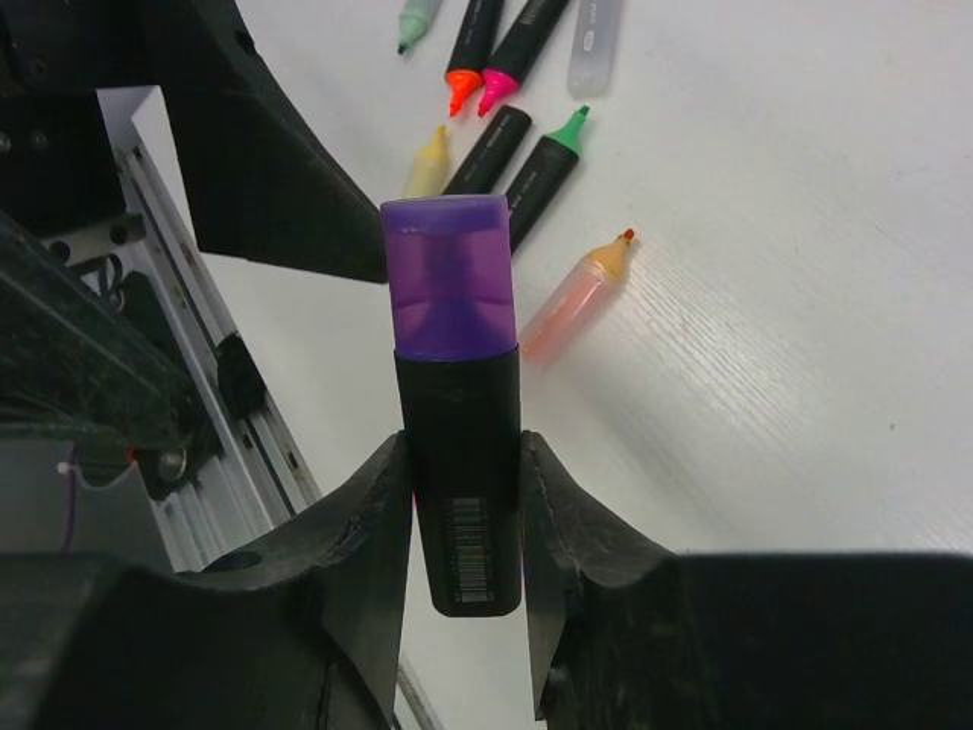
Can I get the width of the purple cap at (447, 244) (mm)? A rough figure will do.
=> The width across the purple cap at (447, 244) works out to 25 millimeters.
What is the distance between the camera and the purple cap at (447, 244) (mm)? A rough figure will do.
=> The purple cap at (447, 244) lies at roughly 117 millimeters from the camera.
